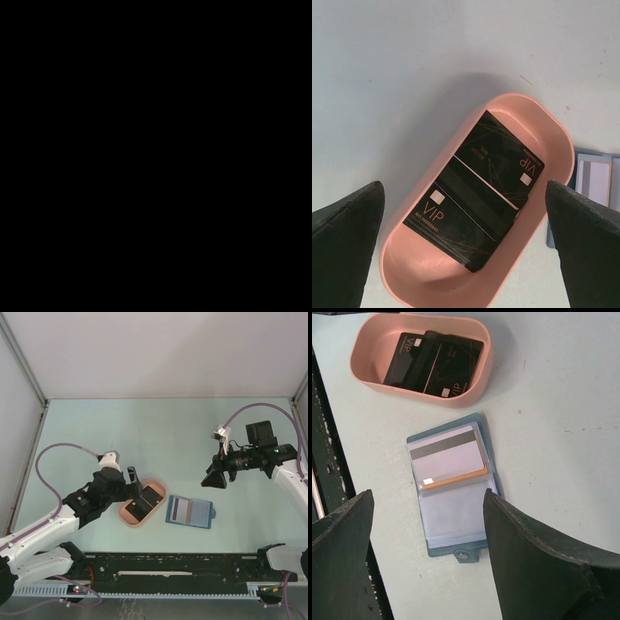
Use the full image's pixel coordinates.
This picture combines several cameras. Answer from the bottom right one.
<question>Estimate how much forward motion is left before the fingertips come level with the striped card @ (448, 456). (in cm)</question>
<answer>14.2 cm</answer>
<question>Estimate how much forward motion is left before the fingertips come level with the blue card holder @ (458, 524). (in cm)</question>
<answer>7.2 cm</answer>
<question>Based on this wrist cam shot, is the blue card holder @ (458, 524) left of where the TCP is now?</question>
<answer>no</answer>
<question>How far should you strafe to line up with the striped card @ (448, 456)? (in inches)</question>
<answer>right 0.9 in</answer>
